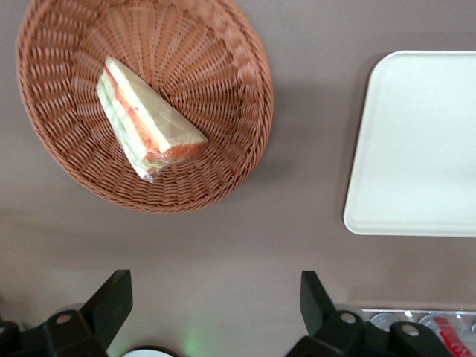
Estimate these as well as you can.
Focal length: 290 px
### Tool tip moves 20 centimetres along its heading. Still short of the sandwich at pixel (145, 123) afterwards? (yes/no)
No.

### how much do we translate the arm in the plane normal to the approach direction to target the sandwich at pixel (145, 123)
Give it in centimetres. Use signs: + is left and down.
+8.4, -9.0

